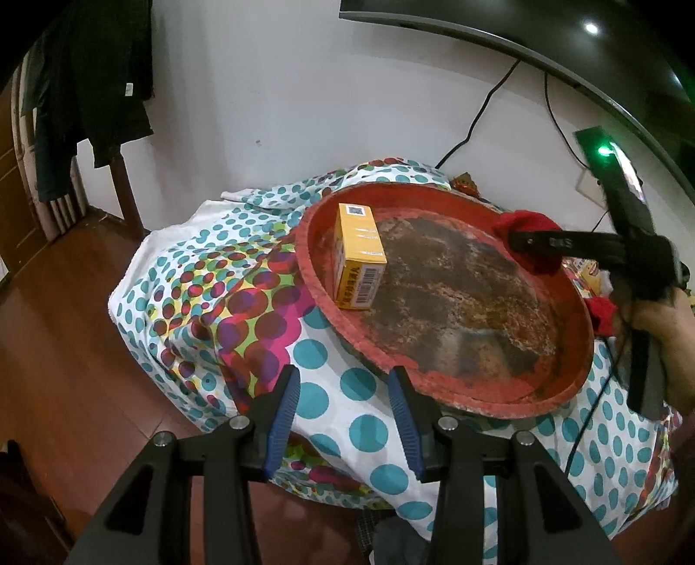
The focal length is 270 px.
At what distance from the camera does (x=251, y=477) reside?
0.063 meters

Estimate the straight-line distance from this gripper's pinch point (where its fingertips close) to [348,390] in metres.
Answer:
0.048

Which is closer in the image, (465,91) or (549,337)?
(549,337)

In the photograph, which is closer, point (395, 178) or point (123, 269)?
point (395, 178)

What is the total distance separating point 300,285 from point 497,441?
197 millimetres

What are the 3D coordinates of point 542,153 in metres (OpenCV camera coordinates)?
(0.386, -0.283, 0.352)

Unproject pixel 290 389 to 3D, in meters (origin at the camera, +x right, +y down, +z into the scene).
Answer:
(-0.022, 0.037, 0.103)

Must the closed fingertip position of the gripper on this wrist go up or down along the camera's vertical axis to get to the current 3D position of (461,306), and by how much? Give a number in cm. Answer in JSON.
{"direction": "up", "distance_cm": 2.8}

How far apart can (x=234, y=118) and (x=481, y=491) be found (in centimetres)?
81.2

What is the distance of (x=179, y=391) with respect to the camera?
0.347 m

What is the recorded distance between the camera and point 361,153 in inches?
20.62

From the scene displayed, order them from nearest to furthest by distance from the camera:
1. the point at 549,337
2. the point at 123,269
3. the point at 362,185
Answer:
the point at 549,337 → the point at 362,185 → the point at 123,269

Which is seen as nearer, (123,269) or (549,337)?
(549,337)

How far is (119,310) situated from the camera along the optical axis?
0.340 m

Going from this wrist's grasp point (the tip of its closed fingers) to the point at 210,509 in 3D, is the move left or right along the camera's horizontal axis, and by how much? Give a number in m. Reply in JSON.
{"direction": "left", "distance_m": 0.031}

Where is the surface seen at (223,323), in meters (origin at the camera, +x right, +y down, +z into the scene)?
(-0.096, 0.019, 0.195)

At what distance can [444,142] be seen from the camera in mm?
437

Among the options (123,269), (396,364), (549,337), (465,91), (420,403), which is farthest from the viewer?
(123,269)

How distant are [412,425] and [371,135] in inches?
22.19

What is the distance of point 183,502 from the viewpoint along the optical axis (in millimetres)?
49

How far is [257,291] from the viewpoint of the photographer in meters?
0.221

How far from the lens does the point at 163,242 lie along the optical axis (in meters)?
0.453

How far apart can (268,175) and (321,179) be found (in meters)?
0.186

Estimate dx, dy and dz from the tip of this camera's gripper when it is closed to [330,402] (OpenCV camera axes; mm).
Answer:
(-8, 32, 33)

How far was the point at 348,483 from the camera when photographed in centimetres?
23.8

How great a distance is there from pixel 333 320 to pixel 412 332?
8.0cm

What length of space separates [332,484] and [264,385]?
165mm
